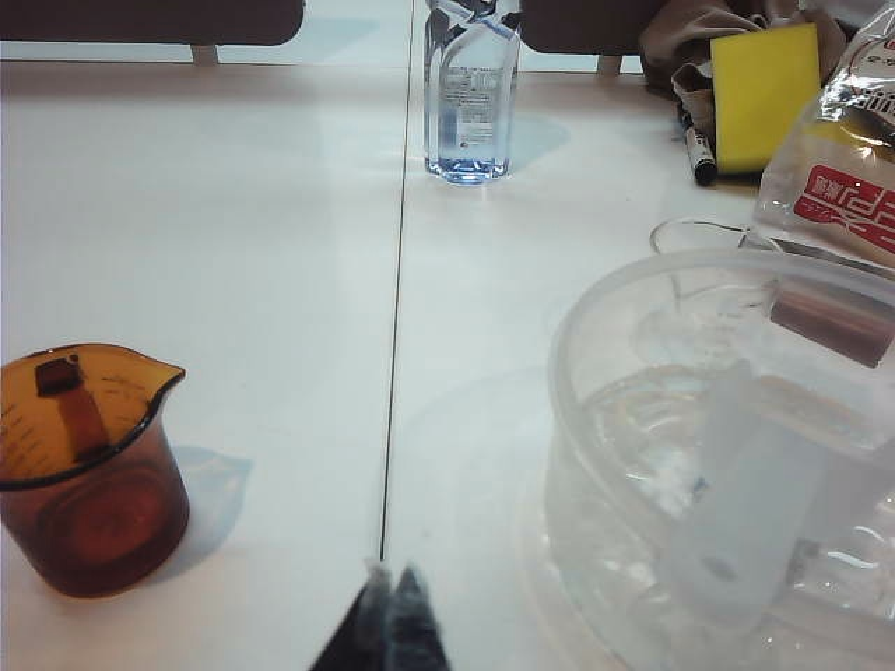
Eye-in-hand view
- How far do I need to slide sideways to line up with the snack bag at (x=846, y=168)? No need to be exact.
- right: 21 centimeters
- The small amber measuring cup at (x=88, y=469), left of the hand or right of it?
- left
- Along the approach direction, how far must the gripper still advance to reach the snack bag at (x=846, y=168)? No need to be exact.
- roughly 27 centimeters
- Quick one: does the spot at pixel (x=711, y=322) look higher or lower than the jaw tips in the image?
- higher
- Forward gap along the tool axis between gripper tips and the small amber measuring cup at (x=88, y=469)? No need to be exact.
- roughly 6 centimeters
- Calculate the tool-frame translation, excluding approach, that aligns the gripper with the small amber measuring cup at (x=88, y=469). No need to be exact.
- left: 9 centimeters; down: 4 centimeters
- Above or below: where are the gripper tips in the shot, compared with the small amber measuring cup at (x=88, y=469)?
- below
